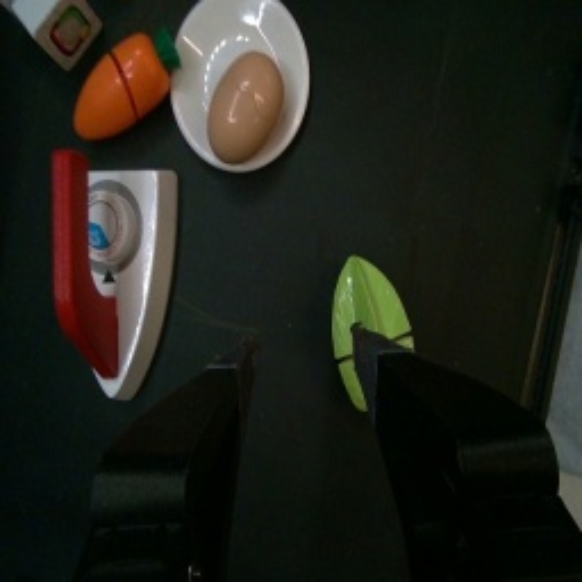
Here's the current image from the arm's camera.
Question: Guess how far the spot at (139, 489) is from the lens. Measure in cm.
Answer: 7.1 centimetres

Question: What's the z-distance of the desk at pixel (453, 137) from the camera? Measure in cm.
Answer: 27.6 centimetres

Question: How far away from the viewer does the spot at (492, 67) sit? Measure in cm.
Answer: 27.8 centimetres

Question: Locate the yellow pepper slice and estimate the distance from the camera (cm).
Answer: no yellow pepper slice in this image

